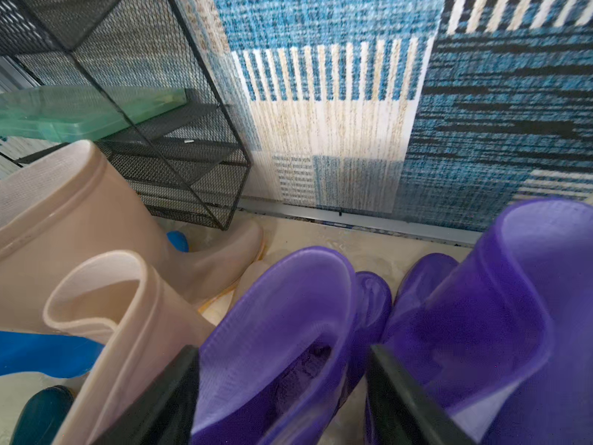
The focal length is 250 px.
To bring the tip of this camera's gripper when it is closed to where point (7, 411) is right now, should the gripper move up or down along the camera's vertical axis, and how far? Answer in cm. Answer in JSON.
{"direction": "down", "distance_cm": 22.1}

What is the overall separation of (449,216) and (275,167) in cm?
28.9

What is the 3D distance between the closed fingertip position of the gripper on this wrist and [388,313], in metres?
0.278

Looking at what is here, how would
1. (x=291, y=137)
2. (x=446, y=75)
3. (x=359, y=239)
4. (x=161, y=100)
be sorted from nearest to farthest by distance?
(x=446, y=75) → (x=161, y=100) → (x=291, y=137) → (x=359, y=239)

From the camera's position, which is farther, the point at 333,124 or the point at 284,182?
the point at 284,182

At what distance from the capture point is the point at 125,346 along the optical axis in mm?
113

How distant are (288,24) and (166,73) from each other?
182 millimetres

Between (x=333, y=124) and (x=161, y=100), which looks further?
(x=333, y=124)

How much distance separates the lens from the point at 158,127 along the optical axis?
0.857ft

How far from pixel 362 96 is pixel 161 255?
11.53 inches

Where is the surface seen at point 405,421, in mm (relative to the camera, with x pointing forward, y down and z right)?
(71, 51, 30)

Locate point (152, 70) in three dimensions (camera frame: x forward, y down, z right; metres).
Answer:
(0.331, -0.194, -0.197)

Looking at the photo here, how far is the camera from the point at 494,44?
0.753ft

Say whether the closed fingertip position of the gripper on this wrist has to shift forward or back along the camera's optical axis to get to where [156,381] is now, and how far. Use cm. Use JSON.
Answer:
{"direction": "back", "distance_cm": 2.3}

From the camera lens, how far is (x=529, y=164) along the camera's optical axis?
1.019 ft

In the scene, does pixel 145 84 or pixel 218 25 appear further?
pixel 145 84

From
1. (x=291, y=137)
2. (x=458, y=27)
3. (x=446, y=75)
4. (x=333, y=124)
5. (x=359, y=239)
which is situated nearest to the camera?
(x=458, y=27)

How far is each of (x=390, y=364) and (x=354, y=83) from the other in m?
0.281

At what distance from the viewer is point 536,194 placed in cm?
33.9

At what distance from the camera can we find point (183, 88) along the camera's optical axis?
1.045 feet

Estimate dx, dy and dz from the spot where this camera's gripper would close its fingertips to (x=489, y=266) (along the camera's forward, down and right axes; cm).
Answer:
(1.7, -3.2, 8.7)

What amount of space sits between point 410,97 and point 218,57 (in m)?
0.230

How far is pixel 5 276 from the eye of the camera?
176mm

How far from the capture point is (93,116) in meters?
0.217

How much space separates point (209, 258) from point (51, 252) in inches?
7.37

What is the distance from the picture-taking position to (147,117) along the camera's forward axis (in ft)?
0.893

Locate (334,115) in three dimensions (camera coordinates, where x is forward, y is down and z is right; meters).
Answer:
(0.326, -0.129, 0.048)
